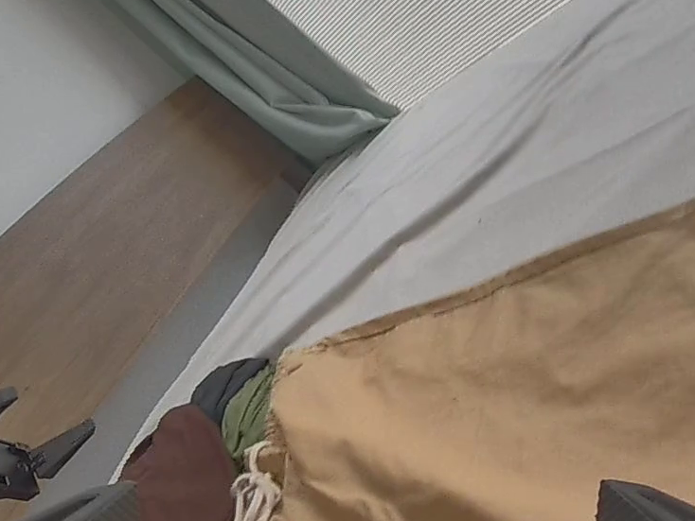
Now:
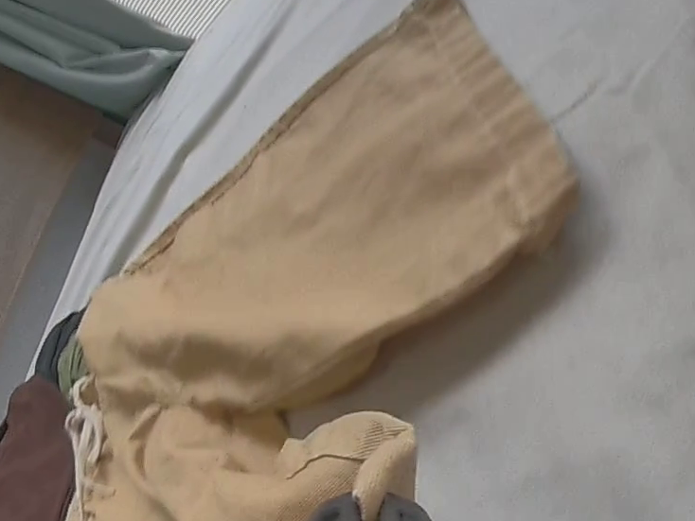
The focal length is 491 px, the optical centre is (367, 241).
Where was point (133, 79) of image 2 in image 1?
[333, 134]
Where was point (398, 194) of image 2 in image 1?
[694, 419]
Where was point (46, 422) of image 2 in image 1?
[199, 460]
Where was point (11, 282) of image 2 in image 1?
[174, 294]
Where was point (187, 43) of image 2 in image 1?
[392, 113]
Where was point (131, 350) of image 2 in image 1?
[355, 466]
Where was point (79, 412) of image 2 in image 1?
[252, 477]
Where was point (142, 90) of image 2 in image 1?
[339, 145]
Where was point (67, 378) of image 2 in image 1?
[236, 429]
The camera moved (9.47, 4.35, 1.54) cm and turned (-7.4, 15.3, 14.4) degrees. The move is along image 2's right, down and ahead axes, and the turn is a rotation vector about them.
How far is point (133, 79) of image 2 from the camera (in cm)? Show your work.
Match in image 1: (333, 134)
Lens distortion: too large to triangulate
Depth ≈ 116.0 cm
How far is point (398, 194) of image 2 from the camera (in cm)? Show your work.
Match in image 1: (694, 419)
Lens distortion: too large to triangulate
Depth ≈ 22.5 cm
